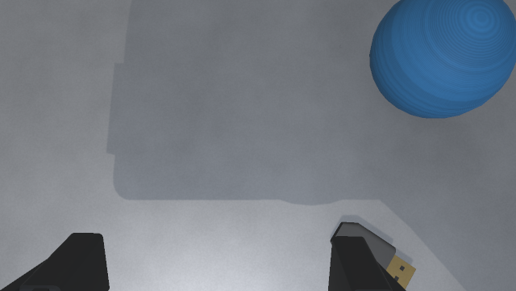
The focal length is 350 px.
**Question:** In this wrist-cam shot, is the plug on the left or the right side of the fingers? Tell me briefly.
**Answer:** From what I can see, right.

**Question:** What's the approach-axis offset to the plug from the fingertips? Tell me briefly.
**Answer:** Around 5.4 cm to go.

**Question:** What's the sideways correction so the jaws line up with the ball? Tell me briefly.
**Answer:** About 7.8 cm right, I think.

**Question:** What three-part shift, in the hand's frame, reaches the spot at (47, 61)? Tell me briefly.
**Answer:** It's 9.5 cm left, 4.8 cm up and 9.8 cm forward.

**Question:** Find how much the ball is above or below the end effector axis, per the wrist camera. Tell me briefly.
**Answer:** A correction of 5.3 cm up.

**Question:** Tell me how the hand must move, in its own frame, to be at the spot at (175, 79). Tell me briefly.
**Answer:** Should be 3.1 cm left, 3.9 cm up and 9.6 cm forward.

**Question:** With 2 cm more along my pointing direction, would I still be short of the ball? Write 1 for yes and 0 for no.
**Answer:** 1

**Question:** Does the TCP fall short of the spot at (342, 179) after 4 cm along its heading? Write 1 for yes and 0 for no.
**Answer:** 1

